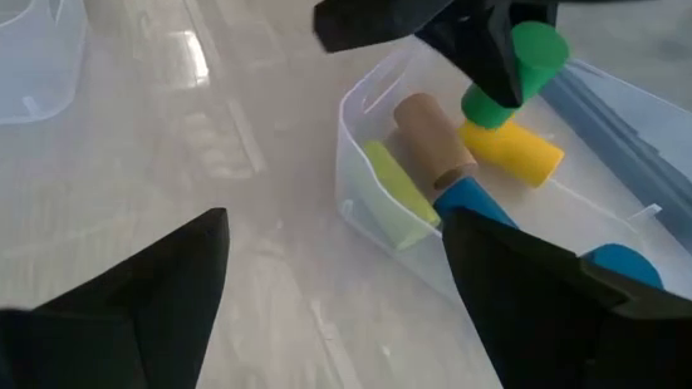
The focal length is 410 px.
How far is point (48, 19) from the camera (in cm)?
26.0
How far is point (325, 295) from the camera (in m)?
0.229
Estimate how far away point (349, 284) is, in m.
0.233
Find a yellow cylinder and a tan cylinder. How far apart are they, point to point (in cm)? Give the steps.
Yellow cylinder: at (508, 146), depth ≈ 26.7 cm
Tan cylinder: at (437, 148), depth ≈ 25.8 cm
Difference across the image ≈ 5.0 cm
Depth difference = 26.7 - 25.8 = 0.9 cm
Straight-line distance = √(difference across the image² + depth difference²) = √(5.0² + 0.9²) = 5.1 cm
